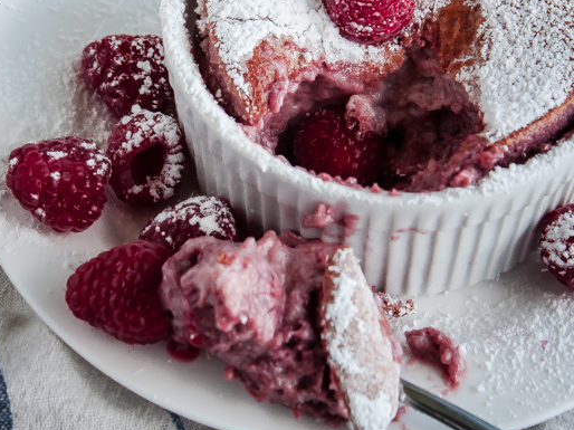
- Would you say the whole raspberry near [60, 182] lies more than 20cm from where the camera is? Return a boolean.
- true
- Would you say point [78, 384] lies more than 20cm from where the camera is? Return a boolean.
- true
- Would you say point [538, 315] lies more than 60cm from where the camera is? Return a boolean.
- false
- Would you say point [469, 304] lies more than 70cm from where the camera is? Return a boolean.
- false
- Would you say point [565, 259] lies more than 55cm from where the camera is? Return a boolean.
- false
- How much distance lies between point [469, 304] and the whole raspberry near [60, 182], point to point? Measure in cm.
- 9.0cm
